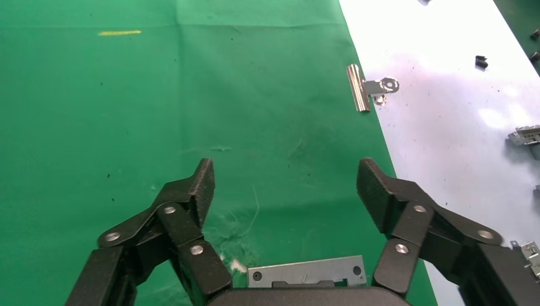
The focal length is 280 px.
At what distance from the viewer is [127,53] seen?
0.34 m

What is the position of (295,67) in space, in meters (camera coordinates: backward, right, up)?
(-0.371, 0.031, 0.118)

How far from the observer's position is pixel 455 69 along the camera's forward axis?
16.36 inches

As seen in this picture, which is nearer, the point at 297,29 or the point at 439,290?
the point at 439,290

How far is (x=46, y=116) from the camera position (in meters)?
0.30

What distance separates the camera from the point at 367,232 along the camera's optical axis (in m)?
0.30

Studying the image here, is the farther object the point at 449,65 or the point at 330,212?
the point at 449,65

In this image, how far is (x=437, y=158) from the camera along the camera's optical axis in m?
0.35

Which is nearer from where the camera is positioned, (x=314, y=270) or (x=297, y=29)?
(x=314, y=270)

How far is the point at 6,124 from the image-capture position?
0.29 m

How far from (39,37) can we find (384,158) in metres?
0.45

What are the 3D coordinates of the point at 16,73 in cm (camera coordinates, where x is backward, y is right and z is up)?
(-31.2, -29.0, 9.3)

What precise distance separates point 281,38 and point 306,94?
9.6cm

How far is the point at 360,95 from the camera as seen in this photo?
1.208ft

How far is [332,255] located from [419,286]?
0.10 meters

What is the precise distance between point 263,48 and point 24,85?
0.926ft

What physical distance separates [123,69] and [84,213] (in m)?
0.17

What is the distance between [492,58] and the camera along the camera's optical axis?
437 mm

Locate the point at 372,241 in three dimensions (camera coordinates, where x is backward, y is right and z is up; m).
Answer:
(-0.298, 0.108, -0.092)

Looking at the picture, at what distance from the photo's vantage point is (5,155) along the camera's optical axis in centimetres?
27.7

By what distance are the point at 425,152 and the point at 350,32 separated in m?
0.20
